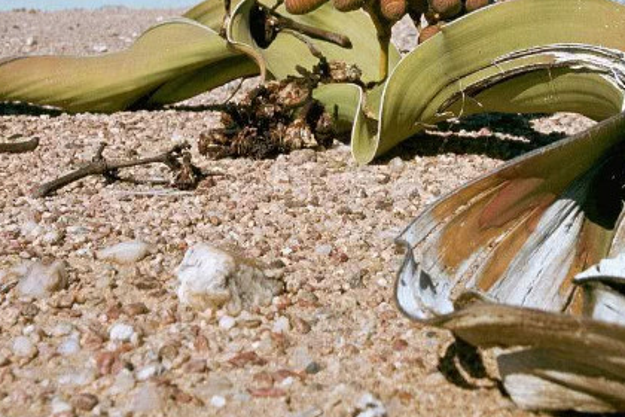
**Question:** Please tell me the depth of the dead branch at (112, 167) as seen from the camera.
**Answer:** roughly 45.3 inches

